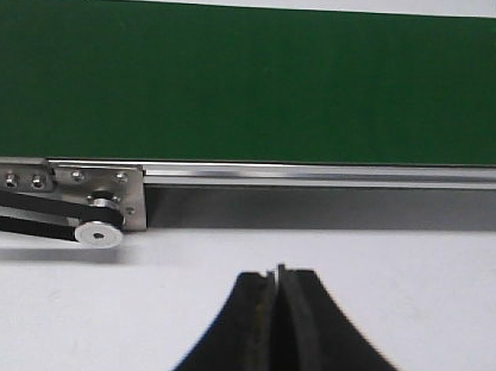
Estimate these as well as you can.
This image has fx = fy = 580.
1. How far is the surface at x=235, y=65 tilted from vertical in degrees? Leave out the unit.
90
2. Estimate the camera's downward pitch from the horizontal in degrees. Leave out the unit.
53
